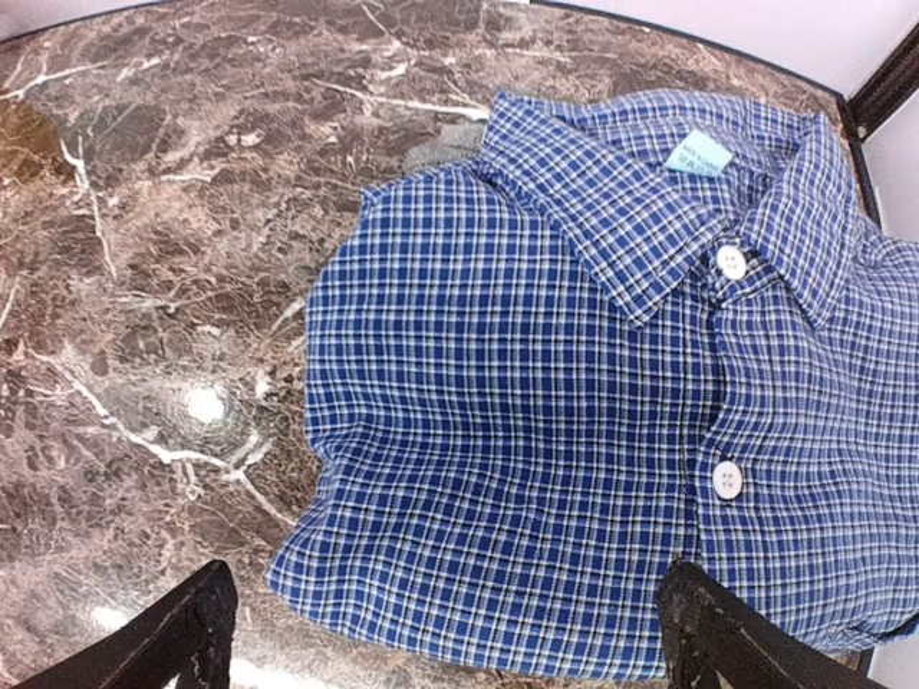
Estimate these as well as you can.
To drag the collar @ column 639, row 236 toward the centre of the photo, which way should it be pulled, right or left? Answer: left
If a tag for the gripper must sit beside it facing away from the white button @ column 728, row 480, should it go on the gripper's left or right side? Answer: left
Which way should I slide the picture under the crop box to centre the white button @ column 728, row 480, right or left? Answer: left
